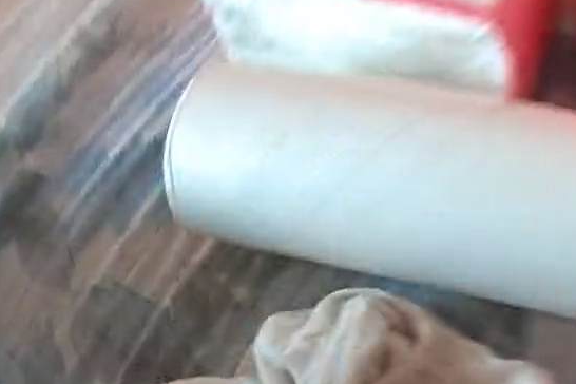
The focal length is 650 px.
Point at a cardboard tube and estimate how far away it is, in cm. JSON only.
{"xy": [494, 199], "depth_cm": 12.6}
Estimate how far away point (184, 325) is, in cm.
16.2
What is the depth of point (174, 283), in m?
0.168
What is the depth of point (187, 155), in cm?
13.6
